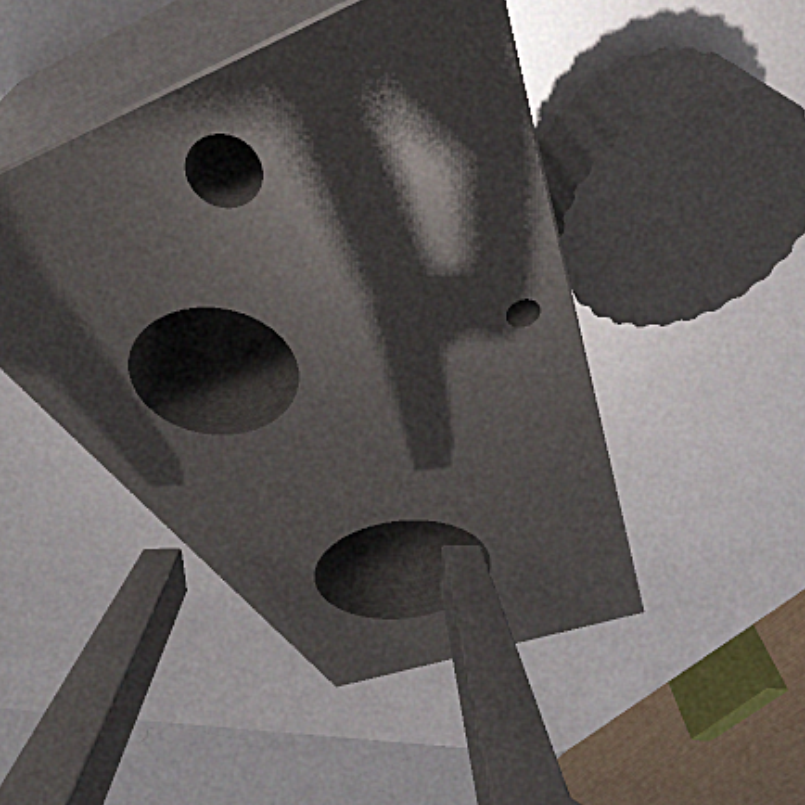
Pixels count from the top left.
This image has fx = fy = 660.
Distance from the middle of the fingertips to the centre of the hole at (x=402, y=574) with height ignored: 1.6 inches
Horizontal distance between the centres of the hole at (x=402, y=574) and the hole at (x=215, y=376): 2.9 inches
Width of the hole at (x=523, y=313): 0.2 inches
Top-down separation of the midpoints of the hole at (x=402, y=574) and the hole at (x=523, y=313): 3.0 inches
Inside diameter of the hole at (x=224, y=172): 0.4 inches
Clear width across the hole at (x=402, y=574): 1.7 inches
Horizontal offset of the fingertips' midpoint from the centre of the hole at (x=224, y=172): 2.6 inches
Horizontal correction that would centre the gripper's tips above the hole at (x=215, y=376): 1.3 inches
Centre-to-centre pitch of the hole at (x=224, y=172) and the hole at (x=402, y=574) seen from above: 4.1 inches
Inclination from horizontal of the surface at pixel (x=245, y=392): 90°
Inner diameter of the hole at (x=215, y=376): 1.1 inches
